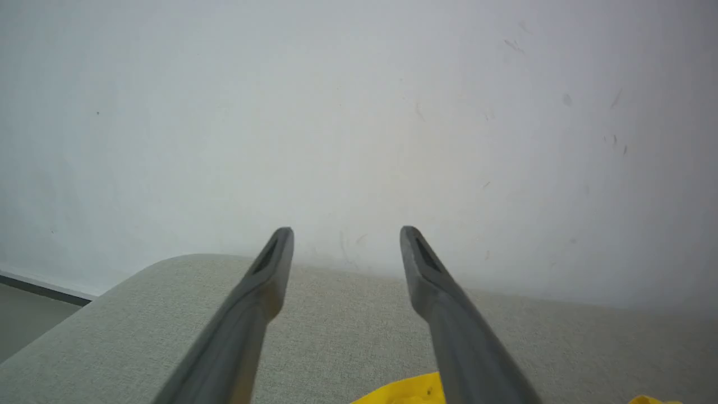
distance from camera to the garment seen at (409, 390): 21.4 cm
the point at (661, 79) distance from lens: 34.3 cm
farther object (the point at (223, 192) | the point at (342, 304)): The point at (223, 192)
